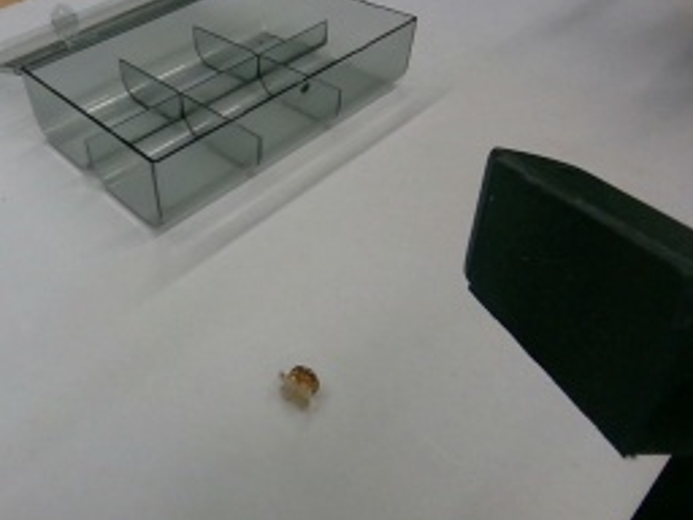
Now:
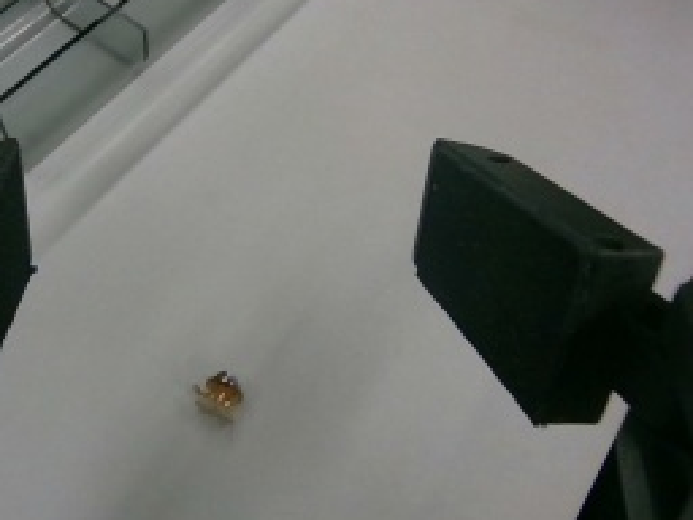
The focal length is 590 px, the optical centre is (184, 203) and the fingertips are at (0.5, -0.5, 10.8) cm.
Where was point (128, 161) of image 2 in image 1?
[239, 231]
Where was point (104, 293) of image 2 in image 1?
[212, 312]
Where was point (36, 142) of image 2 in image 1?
[175, 210]
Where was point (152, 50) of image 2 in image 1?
[264, 159]
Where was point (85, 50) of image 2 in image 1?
[212, 156]
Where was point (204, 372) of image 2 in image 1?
[288, 366]
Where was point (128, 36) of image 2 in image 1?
[246, 146]
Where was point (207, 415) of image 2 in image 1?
[286, 402]
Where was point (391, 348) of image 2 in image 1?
[449, 368]
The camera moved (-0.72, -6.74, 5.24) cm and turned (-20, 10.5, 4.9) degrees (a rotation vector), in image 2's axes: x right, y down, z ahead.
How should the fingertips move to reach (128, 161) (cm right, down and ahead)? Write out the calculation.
In image 1: (239, 231)
Lens distortion: small
With the camera's turn undone = (239, 231) rotated by (20, -10.5, -4.9) degrees = (123, 19)
Disparity in y = 19 - 161 = -142 px
Pixels from centre = 19 - 203 = -184 px
Depth = (focal length * move down - pixels from centre * move ahead) / disparity = (590 * (-6.74) - (-184) * 5.24) / (-142) = (-3976.6 - (-964.16)) / (-142) = -3012.44 / (-142) = 21.2 cm
Right of the camera = (x - centre x) * depth / focal length = (128 - 184) * 21.2 / 590 = -2.0 cm
Down from the camera = (y - centre y) * depth / focal length = (161 - 203) * 21.2 / 590 = -1.5 cm
From the fingertips = (right, down, depth) - fingertips = (-2.0, -1.5, 21.2) - (0.5, -0.5, 10.8) = (-2.5, -1.0, 10.4) cm
Would the fingertips close on that exact spot? no
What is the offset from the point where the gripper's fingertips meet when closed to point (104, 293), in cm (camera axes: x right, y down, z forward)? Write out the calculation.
In image 1: (212, 312)
Lens distortion: small
With the camera's turn undone = (212, 312) rotated by (20, -10.5, -4.9) degrees = (103, 106)
Disparity in y = 106 - 293 = -187 px
Pixels from centre = 106 - 203 = -97 px
Depth = (focal length * move down - pixels from centre * move ahead) / disparity = (590 * (-6.74) - (-97) * 5.24) / (-187) = (-3976.6 - (-508.28)) / (-187) = -3468.32 / (-187) = 18.5 cm
Right of the camera = (x - centre x) * depth / focal length = (104 - 184) * 18.5 / 590 = -2.5 cm
Down from the camera = (y - centre y) * depth / focal length = (293 - 203) * 18.5 / 590 = 2.8 cm
From the fingertips = (right, down, depth) - fingertips = (-2.5, 2.8, 18.5) - (0.5, -0.5, 10.8) = (-3.0, 3.3, 7.7) cm
Would the fingertips close on that exact spot? no
